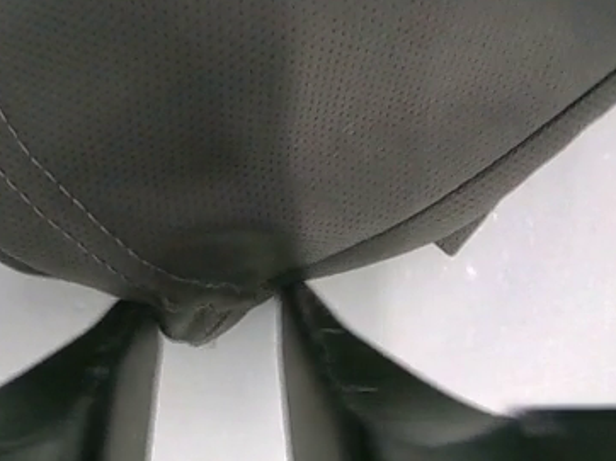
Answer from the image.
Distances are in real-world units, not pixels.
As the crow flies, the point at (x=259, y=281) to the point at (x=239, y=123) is 1.4 in.
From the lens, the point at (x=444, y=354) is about 6.7 in away.
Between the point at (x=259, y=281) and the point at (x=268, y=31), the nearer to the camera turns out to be the point at (x=268, y=31).
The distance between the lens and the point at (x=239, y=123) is 4.3 in.
